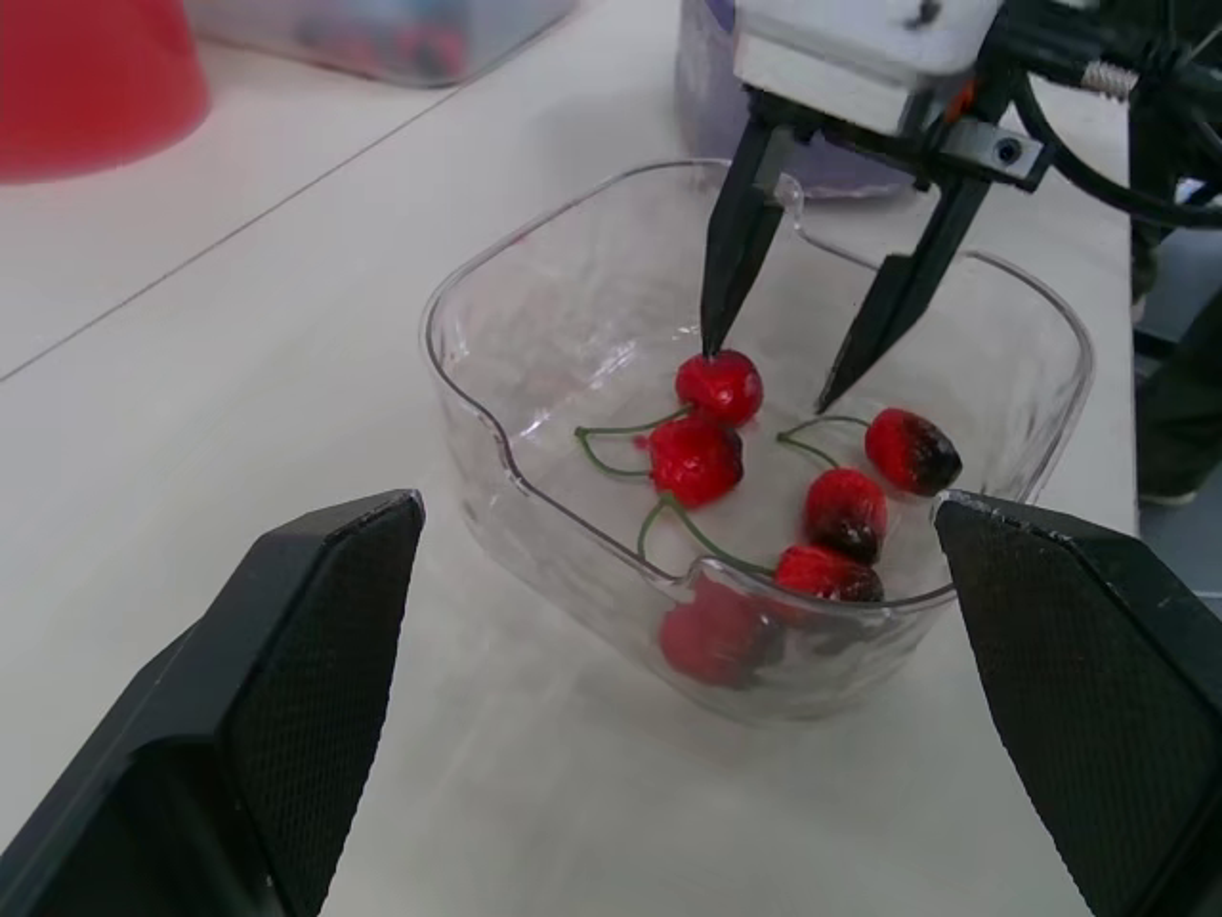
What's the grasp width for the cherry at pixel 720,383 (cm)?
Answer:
3.1cm
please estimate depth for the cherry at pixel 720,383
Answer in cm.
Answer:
25.6cm
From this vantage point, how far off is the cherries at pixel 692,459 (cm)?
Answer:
24.0cm
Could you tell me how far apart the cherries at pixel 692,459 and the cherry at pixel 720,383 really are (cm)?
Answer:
3.3cm
